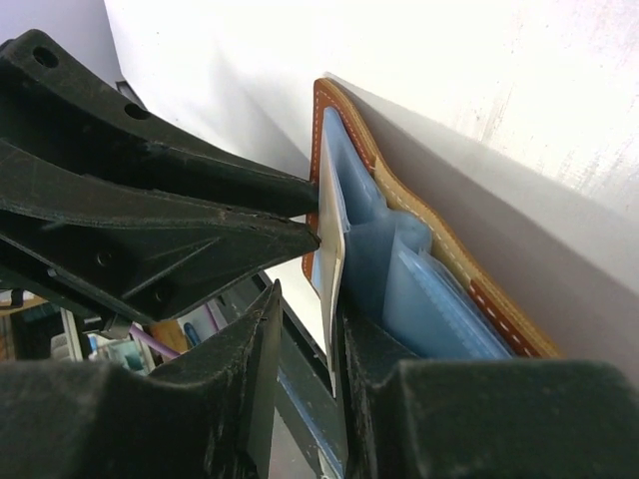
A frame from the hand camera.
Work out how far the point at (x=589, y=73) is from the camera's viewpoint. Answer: ~7.3 cm
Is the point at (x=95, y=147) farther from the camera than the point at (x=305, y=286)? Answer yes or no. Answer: no
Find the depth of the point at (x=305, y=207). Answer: ~17.1 cm
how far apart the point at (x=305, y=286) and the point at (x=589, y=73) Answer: ~16.8 cm
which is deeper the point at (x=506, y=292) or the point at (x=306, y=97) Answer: the point at (x=306, y=97)
